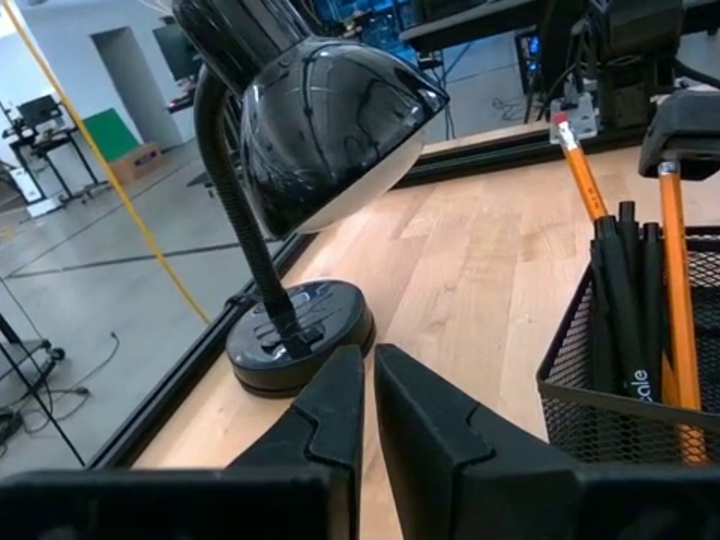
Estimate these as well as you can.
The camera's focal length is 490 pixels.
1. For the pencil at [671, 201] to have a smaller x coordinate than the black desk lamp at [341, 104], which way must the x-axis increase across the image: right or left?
left
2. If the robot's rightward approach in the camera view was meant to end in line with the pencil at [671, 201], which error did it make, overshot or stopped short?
stopped short
